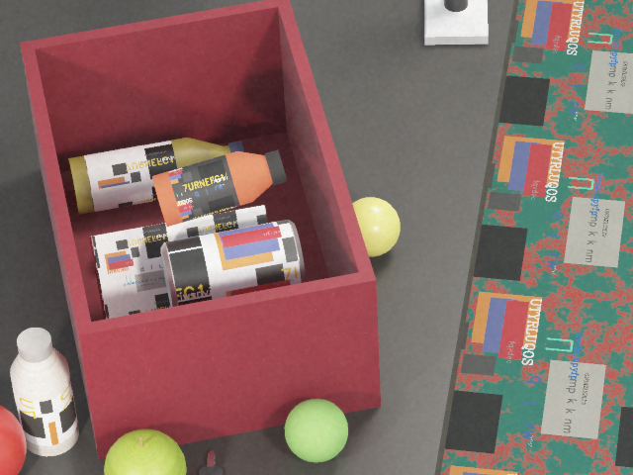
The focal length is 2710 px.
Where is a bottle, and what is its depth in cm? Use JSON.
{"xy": [135, 171], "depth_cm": 261.2}
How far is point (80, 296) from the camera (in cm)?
234.5
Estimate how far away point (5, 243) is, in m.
2.627
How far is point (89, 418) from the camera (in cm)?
247.2
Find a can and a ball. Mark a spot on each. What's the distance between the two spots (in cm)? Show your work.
Can: pixel (232, 262), depth ~ 241.4 cm
Ball: pixel (316, 430), depth ~ 238.5 cm
Difference in the image plane ~ 16.5 cm
Depth difference = 241.4 - 238.5 = 2.9 cm
Distance = sqrt(difference in the image plane**2 + depth difference**2) = sqrt(16.5**2 + 2.9**2) = 16.8 cm
